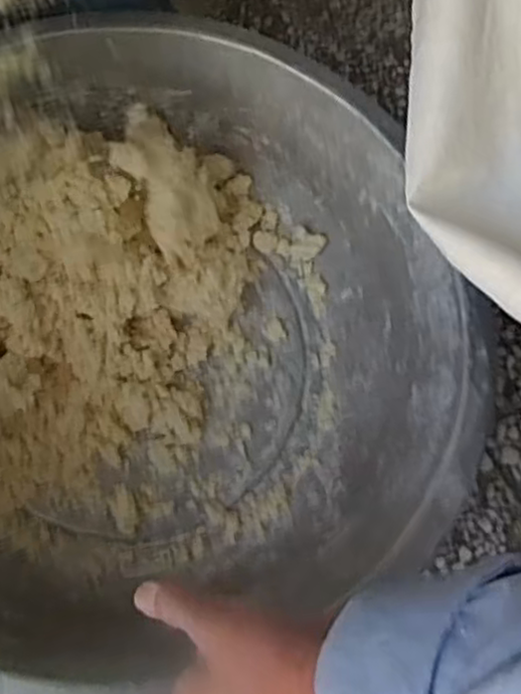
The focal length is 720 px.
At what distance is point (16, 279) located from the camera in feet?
1.805

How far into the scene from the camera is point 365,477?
1.914 ft

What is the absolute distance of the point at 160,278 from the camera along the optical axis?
590 millimetres

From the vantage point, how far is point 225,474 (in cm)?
62.6

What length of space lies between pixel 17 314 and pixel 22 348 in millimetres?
27

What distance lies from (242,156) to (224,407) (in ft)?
0.775

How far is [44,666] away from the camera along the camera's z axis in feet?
1.451

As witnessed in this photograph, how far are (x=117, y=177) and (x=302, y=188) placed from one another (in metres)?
0.191

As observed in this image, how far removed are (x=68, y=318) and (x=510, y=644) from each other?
396mm

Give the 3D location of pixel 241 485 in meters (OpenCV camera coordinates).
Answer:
(-0.020, 0.114, 0.616)

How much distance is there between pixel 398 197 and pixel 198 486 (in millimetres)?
292

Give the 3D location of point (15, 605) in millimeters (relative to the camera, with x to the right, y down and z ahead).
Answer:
(-175, 180, 505)

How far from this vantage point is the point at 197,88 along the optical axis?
0.629 m

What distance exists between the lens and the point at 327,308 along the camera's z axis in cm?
67.1

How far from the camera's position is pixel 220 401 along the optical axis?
644 mm

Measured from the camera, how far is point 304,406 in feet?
2.127

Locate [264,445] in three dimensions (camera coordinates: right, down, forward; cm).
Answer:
(0.0, 8.3, 63.3)
